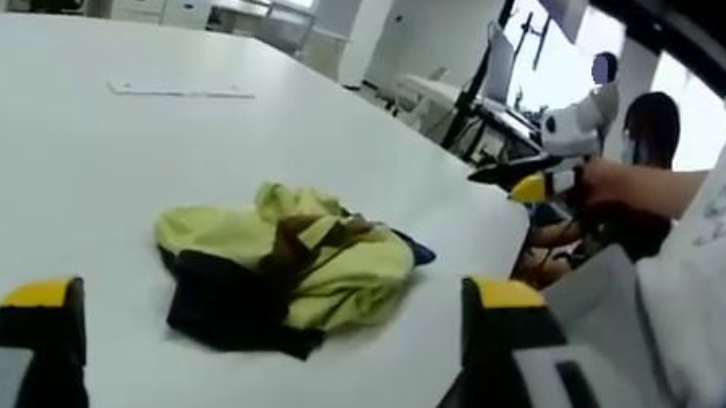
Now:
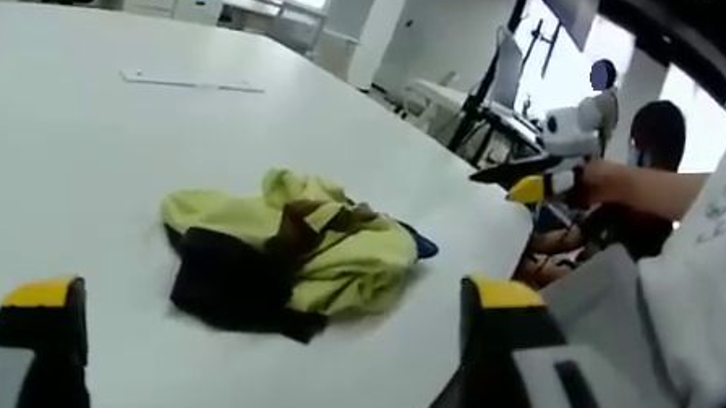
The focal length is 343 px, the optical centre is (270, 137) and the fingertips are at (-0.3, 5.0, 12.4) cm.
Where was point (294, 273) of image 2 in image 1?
[290, 291]
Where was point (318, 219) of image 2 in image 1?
[312, 236]
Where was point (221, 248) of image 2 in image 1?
[215, 270]
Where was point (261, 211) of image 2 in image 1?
[255, 226]
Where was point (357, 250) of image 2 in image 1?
[352, 264]
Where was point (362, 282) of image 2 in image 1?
[359, 296]
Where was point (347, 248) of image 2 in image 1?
[343, 263]
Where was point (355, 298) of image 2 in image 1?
[352, 313]
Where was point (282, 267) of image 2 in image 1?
[278, 286]
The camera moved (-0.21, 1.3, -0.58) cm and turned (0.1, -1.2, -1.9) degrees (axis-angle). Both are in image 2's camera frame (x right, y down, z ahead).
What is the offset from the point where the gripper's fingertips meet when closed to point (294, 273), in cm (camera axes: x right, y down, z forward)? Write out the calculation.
Match in image 1: (290, 291)
Lens distortion: too large to triangulate
Depth: about 23.8 cm
Right of the camera: about 1.8 cm
Down from the camera: about 10.0 cm
From the fingertips = (right, down, depth) - fingertips = (1.8, 10.0, 23.8) - (-0.3, 5.0, 12.4) = (2.1, 5.0, 11.4) cm
Between the fingers? no
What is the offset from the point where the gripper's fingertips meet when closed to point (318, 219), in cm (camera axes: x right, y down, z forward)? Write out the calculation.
Match in image 1: (312, 236)
Lens distortion: small
Corrected for the turn = (312, 236) rotated by (-0.1, 1.2, 1.9) degrees = (316, 238)
Shift in y = 238 - 219 = 19 px
Pixels from centre = 238 - 137 = 101 px
Depth = (focal length * move down - pixels from centre * move ahead) / shift = (343 * 1.3 - 101 * (-0.58)) / 19 = (445.9 - (-58.58)) / 19 = 504.48 / 19 = 26.6 cm
Right of the camera: about 3.8 cm
Down from the camera: about 6.5 cm
From the fingertips = (right, down, depth) - fingertips = (3.8, 6.5, 26.6) - (-0.3, 5.0, 12.4) = (4.1, 1.5, 14.2) cm
Between the fingers? no
